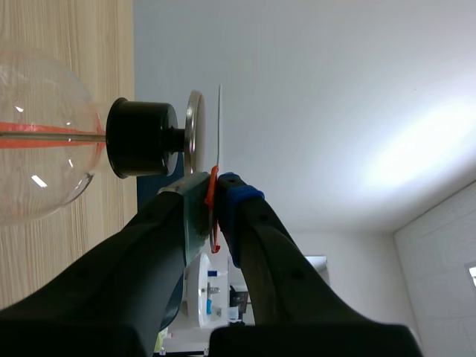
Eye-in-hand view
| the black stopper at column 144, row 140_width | 4 cm |
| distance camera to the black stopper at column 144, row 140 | 14 cm |
